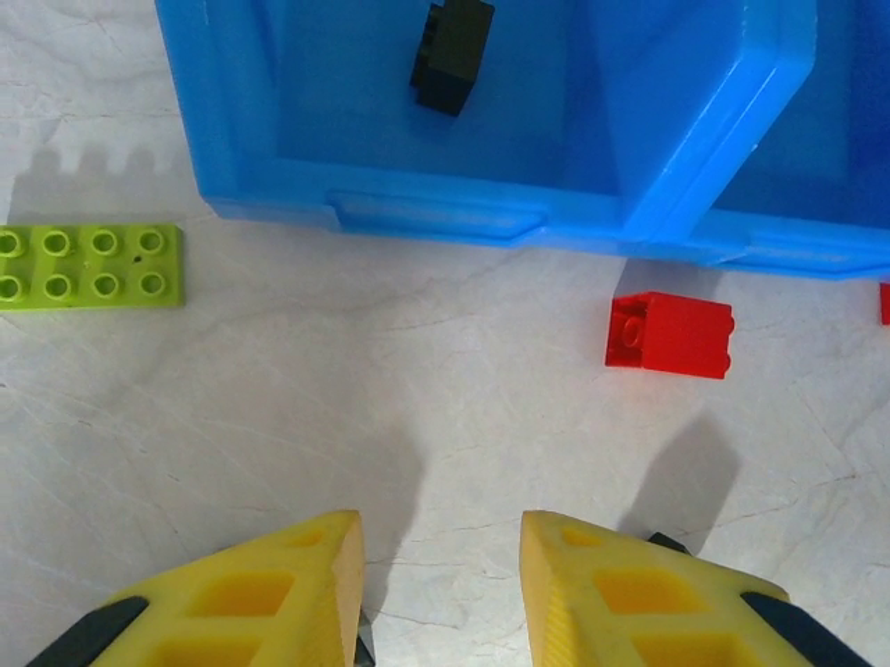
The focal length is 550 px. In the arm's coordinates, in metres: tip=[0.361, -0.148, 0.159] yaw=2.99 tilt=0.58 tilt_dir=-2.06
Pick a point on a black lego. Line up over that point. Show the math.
Black lego: pixel (452, 57)
Where the gripper would land: (368, 447)
Gap right in the picture ≈ 0.027 m
Gap up in the picture ≈ 0.149 m
Picture right, in the arm's axes = (cos(yaw), sin(yaw)) = (cos(2.99), sin(2.99)) = (-0.989, 0.151)
Picture up, in the arm's axes = (-sin(yaw), cos(yaw)) = (-0.151, -0.989)
Move = gap right × picture right + gap up × picture up = 0.027 × (-0.989, 0.151) + 0.149 × (-0.151, -0.989) = (-0.049, -0.143) m
Target = tip + move = (0.361, -0.148) + (-0.049, -0.143) = (0.312, -0.291) m
Distance to move = √((-0.049)² + (-0.143)²) = 0.151 m
Lined up before moving (within 0.02 m)? 0.151 ≥ 0.02, so no
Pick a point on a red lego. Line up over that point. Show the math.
Red lego: pixel (670, 335)
Where the gripper would land: (368, 447)
Gap right in the picture ≈ 0.119 m
Gap up in the picture ≈ 0.044 m
Picture right, in the arm's axes = (cos(yaw), sin(yaw)) = (cos(2.99), sin(2.99)) = (-0.989, 0.151)
Picture up, in the arm's axes = (-sin(yaw), cos(yaw)) = (-0.151, -0.989)
Move = gap right × picture right + gap up × picture up = 0.119 × (-0.989, 0.151) + 0.044 × (-0.151, -0.989) = (-0.124, -0.026) m
Target = tip + move = (0.361, -0.148) + (-0.124, -0.026) = (0.237, -0.174) m
Distance to move = √((-0.124)² + (-0.026)²) = 0.127 m
Lined up before moving (within 0.02 m)? 0.127 ≥ 0.02, so no
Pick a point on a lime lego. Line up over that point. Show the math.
Lime lego: pixel (91, 266)
Where the gripper would land: (368, 447)
Gap right in the picture ≈ -0.104 m
Gap up in the picture ≈ 0.070 m
Picture right, in the arm's axes = (cos(yaw), sin(yaw)) = (cos(2.99), sin(2.99)) = (-0.989, 0.151)
Picture up, in the arm's axes = (-sin(yaw), cos(yaw)) = (-0.151, -0.989)
Move = gap right × picture right + gap up × picture up = -0.104 × (-0.989, 0.151) + 0.070 × (-0.151, -0.989) = (0.092, -0.085) m
Target = tip + move = (0.361, -0.148) + (0.092, -0.085) = (0.453, -0.233) m
Distance to move = √(0.092² + (-0.085)²) = 0.125 m
Lined up before moving (within 0.02 m)? 0.125 ≥ 0.02, so no
